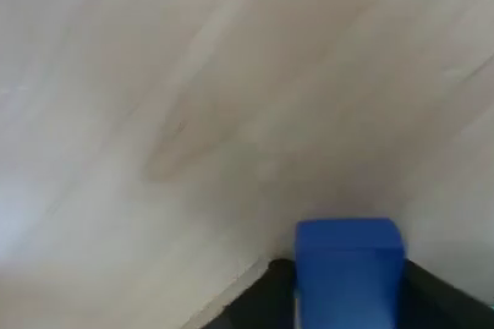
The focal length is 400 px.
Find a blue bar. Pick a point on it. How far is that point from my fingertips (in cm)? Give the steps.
Where the fingertips would meet: at (337, 278), depth ~ 11.0 cm
Blue bar: at (349, 290), depth ~ 9.5 cm
Ahead = object depth - fingertip depth = 9.5 - 11.0 = -1.5 cm
Right of the fingertips ~ 0.1 cm
Down from the fingertips ~ 0.0 cm
Straight-line distance = sqrt(ahead**2 + right**2 + down**2) = sqrt((-1.5)**2 + 0.1**2 + 0.0**2) = 1.5 cm
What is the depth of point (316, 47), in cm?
8.8
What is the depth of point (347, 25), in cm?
8.6
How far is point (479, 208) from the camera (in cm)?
10.9
